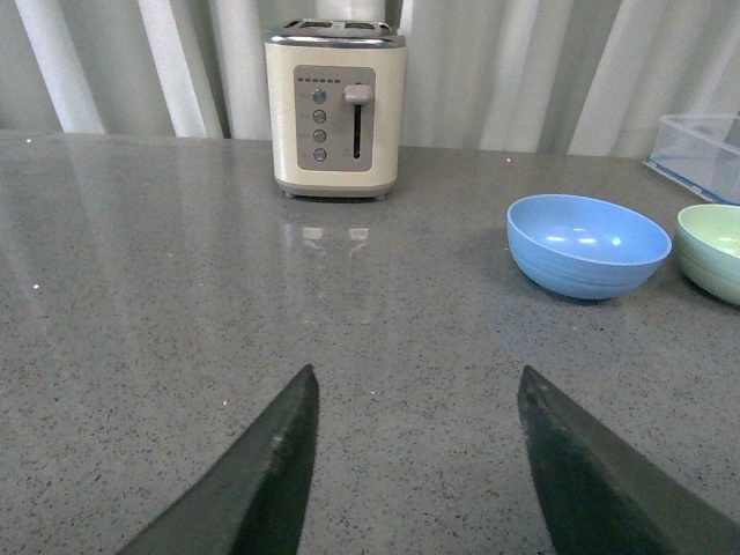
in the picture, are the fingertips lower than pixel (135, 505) no
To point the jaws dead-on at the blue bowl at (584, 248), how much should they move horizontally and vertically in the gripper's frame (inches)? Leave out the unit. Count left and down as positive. (-8.3, 5.2)
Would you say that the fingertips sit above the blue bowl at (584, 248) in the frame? no
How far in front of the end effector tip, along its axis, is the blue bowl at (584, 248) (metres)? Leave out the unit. 0.345
